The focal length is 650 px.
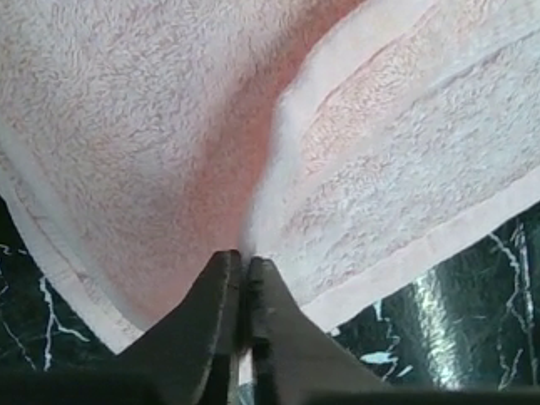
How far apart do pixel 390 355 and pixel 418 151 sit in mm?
81

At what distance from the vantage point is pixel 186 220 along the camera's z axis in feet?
0.574

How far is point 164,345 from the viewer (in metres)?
0.090

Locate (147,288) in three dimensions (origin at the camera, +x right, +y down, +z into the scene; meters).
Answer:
(-0.033, 0.023, 0.178)

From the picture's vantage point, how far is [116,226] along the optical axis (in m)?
0.167

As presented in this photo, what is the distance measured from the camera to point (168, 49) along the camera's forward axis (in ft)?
0.503

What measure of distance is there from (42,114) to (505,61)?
0.137m

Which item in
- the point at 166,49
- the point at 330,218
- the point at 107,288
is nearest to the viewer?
the point at 166,49

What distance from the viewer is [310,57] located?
16.9 centimetres

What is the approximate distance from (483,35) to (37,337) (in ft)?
0.502

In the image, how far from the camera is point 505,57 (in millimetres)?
200

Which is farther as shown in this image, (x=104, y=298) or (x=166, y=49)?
(x=104, y=298)

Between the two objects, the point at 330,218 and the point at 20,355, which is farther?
the point at 330,218

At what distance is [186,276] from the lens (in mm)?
182

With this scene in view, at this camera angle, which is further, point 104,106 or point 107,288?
point 107,288

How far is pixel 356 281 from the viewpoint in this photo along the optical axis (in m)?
0.213

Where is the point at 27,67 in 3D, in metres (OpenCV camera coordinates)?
(-0.054, -0.030, 0.142)

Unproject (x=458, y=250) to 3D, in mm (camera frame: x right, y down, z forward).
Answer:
(66, 17, 229)

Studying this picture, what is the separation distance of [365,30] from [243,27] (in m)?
0.034

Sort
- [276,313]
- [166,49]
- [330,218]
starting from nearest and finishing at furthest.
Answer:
[276,313]
[166,49]
[330,218]

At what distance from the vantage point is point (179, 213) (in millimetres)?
173

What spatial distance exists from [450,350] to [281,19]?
0.152m
